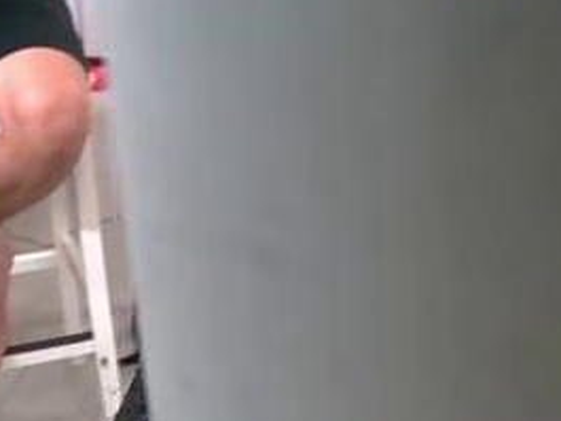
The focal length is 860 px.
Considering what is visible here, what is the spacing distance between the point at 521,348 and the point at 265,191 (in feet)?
0.06

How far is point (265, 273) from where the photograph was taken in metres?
0.06

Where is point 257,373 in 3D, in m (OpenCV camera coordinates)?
(-0.002, 0.011, 0.058)

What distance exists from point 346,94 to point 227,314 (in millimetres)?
18

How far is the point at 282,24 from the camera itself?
0.170 feet

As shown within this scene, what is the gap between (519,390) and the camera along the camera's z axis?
5.3 centimetres

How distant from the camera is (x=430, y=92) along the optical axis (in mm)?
52

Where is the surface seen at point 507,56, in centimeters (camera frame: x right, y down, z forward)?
(1.3, -0.9, 4.8)

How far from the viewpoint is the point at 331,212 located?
0.06 m

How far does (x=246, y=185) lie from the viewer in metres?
0.06

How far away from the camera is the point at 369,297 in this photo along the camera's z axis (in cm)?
5.5

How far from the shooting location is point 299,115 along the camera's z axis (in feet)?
0.17

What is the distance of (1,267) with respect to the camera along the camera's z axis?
973mm

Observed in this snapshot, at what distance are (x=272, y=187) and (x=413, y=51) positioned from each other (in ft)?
0.04

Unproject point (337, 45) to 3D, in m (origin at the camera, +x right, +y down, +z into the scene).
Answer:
(0.003, -0.010, 0.051)

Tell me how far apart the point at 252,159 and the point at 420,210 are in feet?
0.04
